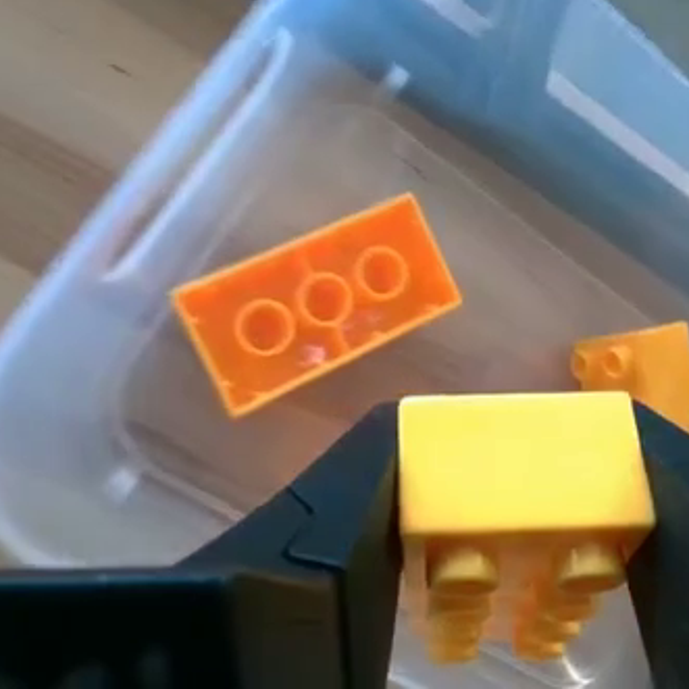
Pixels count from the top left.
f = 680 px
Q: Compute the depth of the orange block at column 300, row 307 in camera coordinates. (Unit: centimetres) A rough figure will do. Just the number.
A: 16
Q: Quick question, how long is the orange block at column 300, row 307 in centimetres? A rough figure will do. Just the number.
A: 6
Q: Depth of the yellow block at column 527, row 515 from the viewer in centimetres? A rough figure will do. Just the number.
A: 9
